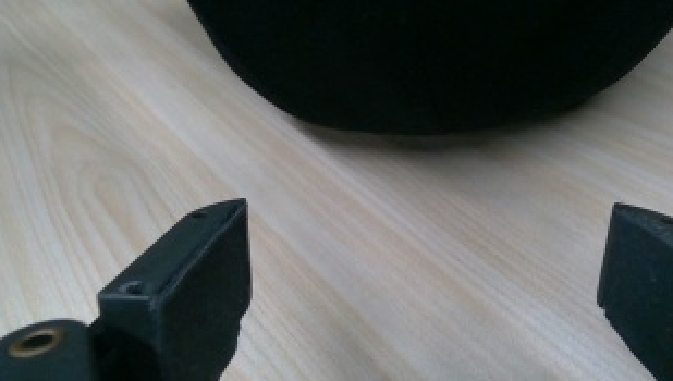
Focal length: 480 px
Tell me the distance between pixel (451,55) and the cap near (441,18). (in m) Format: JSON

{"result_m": 0.012}

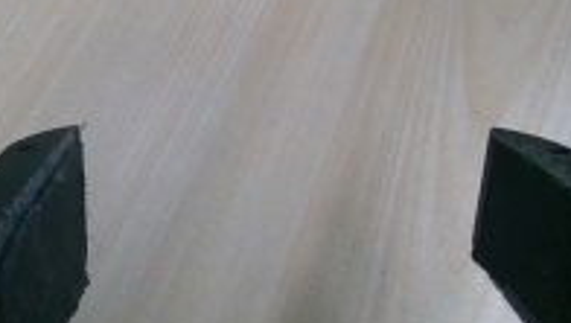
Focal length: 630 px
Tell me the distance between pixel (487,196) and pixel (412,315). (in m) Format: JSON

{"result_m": 0.057}

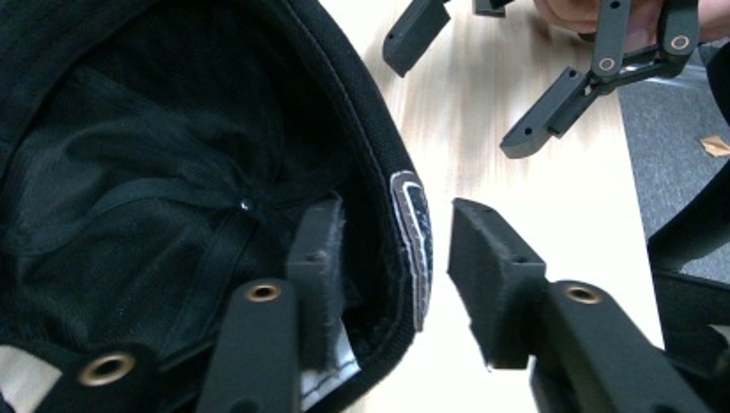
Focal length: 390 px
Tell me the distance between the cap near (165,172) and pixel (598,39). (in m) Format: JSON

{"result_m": 0.201}

